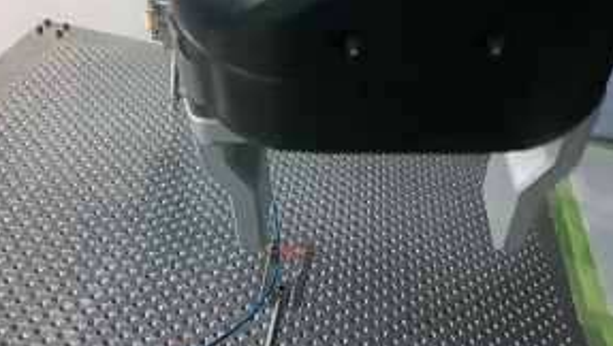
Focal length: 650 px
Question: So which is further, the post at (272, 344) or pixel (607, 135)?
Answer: pixel (607, 135)

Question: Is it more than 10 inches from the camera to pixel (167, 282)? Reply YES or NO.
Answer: YES.

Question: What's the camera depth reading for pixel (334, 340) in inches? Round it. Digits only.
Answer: 24

